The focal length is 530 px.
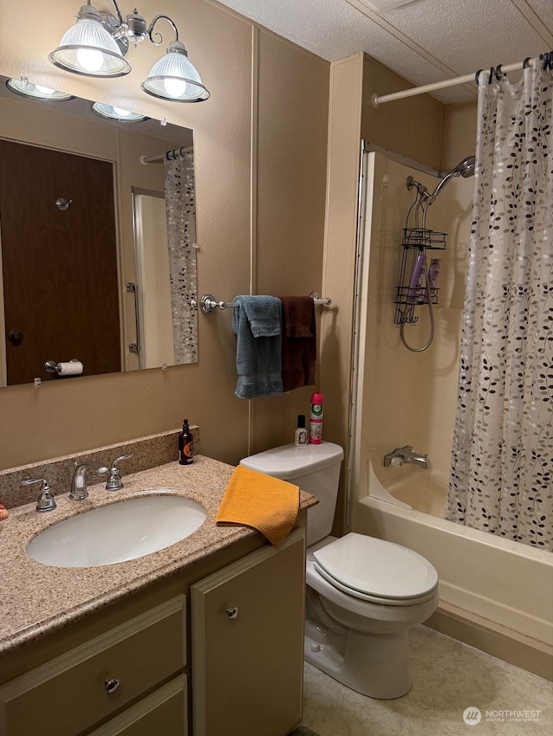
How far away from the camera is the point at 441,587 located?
2.15 m

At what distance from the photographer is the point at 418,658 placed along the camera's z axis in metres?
2.01

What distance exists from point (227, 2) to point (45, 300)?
46.9 inches

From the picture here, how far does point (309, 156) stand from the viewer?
2.23 metres

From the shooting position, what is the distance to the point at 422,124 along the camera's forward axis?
2608 mm

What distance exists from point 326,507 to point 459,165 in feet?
5.17

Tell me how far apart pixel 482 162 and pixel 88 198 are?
4.73 feet

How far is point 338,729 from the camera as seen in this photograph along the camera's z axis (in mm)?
1694

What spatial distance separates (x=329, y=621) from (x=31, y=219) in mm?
1715

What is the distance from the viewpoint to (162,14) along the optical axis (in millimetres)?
1638

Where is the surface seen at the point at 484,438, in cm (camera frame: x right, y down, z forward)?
(81, 28, 207)

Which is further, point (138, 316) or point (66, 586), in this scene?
point (138, 316)

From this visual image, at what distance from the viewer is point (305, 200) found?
7.36ft

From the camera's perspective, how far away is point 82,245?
152 centimetres

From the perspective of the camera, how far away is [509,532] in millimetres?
2097

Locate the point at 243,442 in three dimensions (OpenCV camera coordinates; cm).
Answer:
(-13, 30, 212)

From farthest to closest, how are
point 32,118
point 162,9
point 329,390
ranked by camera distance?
point 329,390 → point 162,9 → point 32,118

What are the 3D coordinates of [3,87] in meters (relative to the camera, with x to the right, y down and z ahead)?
(-0.68, -0.70, 1.32)

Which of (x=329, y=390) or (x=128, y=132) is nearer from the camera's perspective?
(x=128, y=132)

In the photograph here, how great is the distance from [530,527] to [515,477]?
0.21m

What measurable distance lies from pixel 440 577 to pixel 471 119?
2200mm

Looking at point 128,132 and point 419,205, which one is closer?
point 128,132

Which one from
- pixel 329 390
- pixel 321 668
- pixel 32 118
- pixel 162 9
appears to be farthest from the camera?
pixel 329 390
